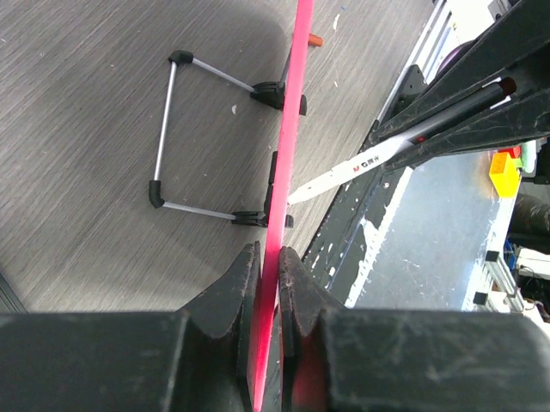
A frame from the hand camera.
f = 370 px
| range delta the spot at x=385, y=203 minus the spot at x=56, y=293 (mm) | 305 |
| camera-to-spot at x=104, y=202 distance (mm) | 321 |
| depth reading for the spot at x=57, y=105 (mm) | 297 |
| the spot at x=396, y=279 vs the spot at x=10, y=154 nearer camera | spot at x=10, y=154 |
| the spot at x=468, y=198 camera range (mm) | 814 |
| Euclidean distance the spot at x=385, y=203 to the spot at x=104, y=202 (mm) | 430 |
